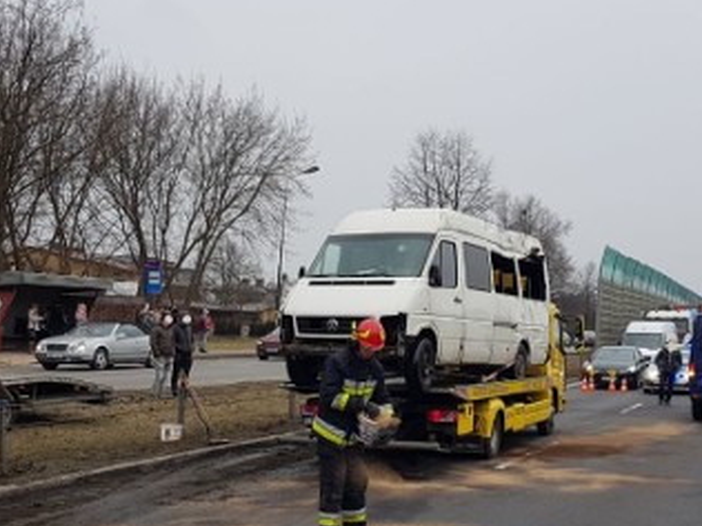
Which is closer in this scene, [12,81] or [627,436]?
[627,436]

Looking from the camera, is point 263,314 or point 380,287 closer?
point 380,287

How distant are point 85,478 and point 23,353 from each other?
27011mm

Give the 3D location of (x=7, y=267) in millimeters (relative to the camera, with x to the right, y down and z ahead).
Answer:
(-13857, 255, 44932)

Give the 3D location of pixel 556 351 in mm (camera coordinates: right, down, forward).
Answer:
(3615, 1561, 18760)

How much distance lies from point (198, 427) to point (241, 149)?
47.3 m

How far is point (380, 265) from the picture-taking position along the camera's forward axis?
1344 cm

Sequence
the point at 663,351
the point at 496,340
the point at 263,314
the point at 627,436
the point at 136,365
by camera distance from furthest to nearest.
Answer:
the point at 263,314
the point at 136,365
the point at 663,351
the point at 627,436
the point at 496,340

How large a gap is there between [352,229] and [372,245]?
526 mm

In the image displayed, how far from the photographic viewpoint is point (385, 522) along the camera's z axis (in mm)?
9787

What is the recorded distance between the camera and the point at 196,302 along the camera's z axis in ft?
241

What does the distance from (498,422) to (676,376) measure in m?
15.8

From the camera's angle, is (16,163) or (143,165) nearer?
(16,163)

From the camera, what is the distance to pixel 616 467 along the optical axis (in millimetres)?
13941

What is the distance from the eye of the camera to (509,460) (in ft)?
47.5

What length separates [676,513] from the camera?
10.4 m

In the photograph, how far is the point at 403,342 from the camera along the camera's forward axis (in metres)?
12.6

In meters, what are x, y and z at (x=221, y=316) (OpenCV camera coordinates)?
(-9.24, 3.88, 77.92)

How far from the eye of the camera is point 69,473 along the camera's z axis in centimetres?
1169

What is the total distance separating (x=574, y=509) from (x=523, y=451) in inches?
198

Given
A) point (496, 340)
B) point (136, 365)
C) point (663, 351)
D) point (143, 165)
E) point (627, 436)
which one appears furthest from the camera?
point (143, 165)

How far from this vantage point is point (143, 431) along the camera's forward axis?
16056 millimetres

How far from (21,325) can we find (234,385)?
12.8 meters
